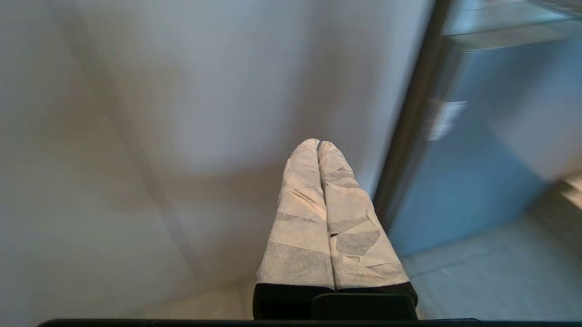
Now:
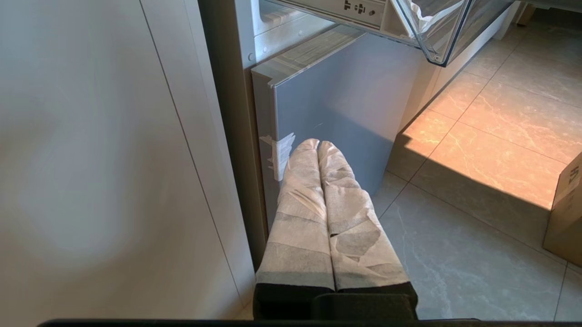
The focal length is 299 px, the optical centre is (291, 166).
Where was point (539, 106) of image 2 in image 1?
out of view
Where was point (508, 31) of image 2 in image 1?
out of view
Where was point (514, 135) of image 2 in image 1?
out of view
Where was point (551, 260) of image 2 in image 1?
out of view
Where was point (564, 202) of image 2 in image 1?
out of view
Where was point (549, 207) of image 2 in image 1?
out of view
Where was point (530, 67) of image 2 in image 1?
out of view
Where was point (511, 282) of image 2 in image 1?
out of view
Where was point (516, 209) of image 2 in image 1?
out of view
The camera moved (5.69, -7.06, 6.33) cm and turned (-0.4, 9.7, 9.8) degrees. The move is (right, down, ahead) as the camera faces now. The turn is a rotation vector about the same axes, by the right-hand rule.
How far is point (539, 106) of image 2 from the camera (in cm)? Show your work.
Same point in image 1: out of view, so can't triangulate
Depth ≈ 169.4 cm
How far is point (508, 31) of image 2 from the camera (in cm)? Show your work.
Same point in image 1: out of view, so can't triangulate
Depth ≈ 238.3 cm
